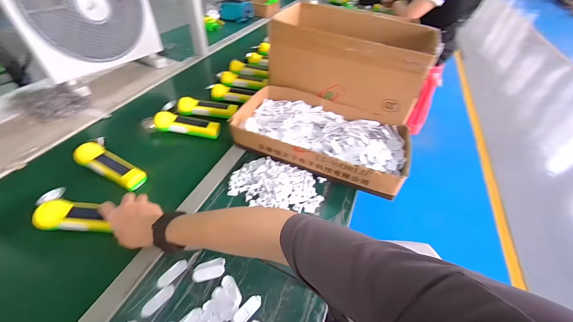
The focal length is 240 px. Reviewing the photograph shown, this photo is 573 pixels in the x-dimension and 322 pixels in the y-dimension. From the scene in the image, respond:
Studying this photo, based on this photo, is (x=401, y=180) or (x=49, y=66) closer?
(x=401, y=180)

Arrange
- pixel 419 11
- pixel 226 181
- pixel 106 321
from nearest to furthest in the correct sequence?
pixel 106 321 → pixel 226 181 → pixel 419 11

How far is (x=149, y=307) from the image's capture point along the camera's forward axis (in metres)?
0.380

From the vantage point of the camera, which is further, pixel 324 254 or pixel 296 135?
pixel 296 135

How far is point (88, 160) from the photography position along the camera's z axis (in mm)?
553

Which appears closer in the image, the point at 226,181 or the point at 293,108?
the point at 226,181

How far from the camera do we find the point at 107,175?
1.732 feet

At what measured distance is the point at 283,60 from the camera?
2.197ft

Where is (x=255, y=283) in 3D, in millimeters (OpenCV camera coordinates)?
(-54, 212, 422)

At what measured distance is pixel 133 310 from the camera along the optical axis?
37.5 centimetres

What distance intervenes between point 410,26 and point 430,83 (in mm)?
1334

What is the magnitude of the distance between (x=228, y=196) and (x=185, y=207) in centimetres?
9.2

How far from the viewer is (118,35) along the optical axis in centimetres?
82.5

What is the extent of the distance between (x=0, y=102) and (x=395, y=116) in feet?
3.709

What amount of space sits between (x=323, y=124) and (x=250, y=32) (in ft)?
3.006

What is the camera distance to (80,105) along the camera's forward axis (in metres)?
0.717

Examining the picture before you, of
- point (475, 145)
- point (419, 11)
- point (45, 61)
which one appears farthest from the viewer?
point (475, 145)

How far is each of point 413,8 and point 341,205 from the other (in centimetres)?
147.4

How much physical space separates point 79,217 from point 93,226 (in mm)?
29

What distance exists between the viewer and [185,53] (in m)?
1.084

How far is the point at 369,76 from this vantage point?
61.4cm

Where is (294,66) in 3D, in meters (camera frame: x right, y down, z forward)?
(0.023, -0.259, 0.668)

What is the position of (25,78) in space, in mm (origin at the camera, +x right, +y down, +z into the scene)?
(-998, -317, 936)
